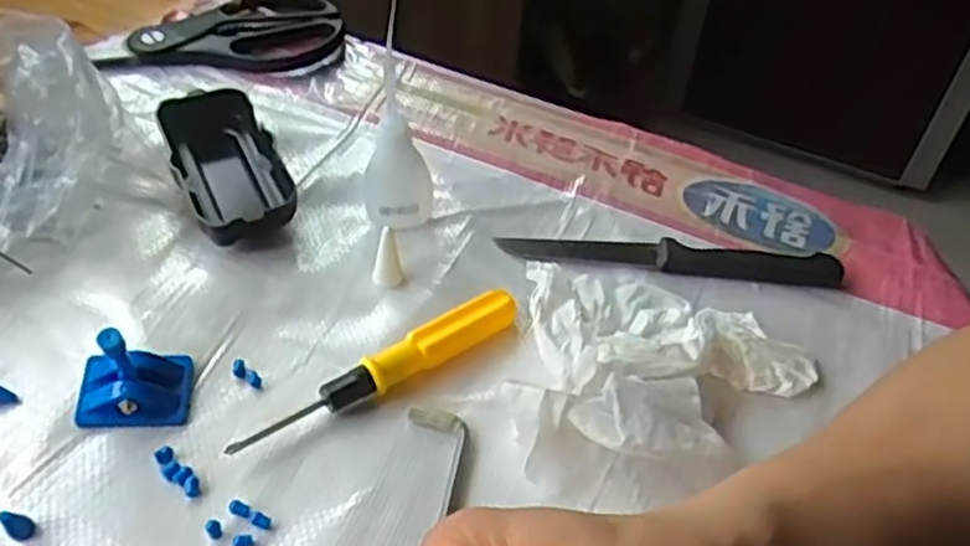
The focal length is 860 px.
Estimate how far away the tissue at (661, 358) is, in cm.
38.0
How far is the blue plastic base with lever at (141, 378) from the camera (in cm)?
35.8
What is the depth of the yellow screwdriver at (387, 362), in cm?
38.2
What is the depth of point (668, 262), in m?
0.442
